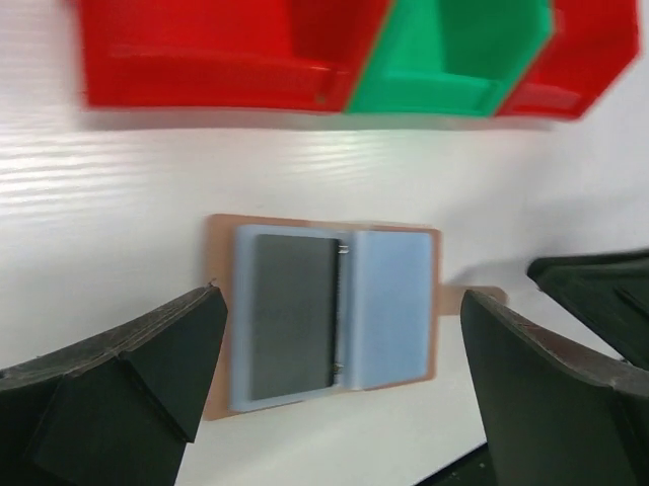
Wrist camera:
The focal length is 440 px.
Facing the same way as the lens, would the red bin near (x=176, y=53) be off to your right or left?
left

If the camera wanted to lean toward the red bin near (x=176, y=53), which way would it lean, left or right?
left

